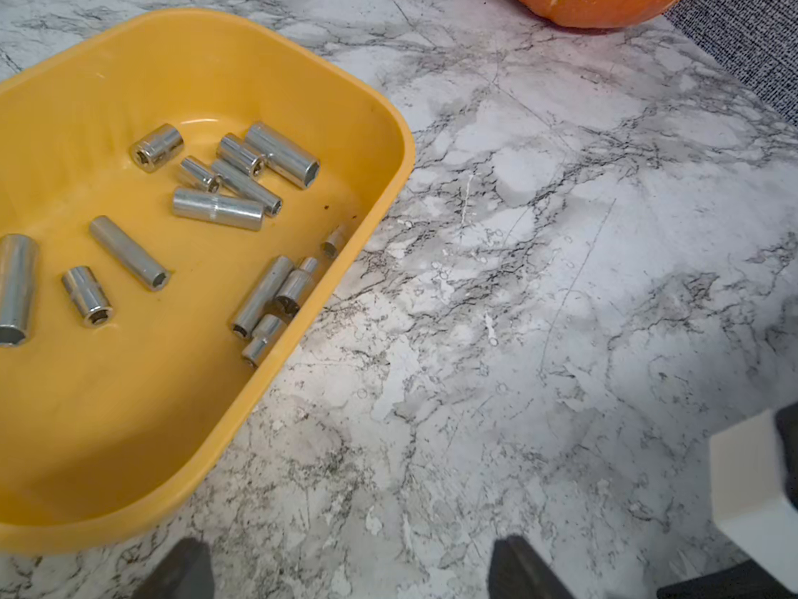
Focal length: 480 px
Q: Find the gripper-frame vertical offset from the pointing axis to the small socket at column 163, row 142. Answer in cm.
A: up 3.4 cm
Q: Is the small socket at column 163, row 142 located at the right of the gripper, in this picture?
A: no
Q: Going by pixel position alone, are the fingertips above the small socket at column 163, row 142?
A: no
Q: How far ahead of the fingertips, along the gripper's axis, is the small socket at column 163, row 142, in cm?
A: 20.7 cm
